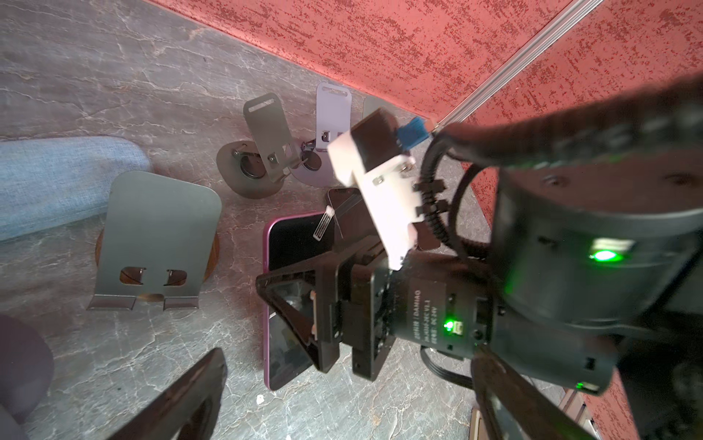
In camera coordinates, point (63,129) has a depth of 0.234 meters.
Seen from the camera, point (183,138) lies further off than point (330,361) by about 0.145 meters.
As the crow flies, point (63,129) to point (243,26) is 0.321 meters.
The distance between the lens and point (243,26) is 0.434 meters.
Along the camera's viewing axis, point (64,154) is 0.198 meters out.
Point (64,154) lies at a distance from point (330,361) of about 0.257 meters.
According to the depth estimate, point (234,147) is 0.330 meters from the camera.
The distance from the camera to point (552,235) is 0.081 meters.
